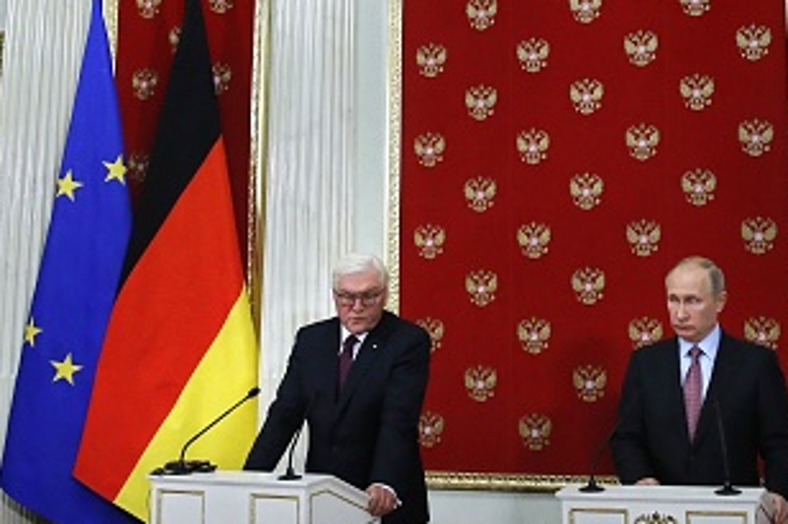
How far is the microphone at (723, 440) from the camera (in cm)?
382.1
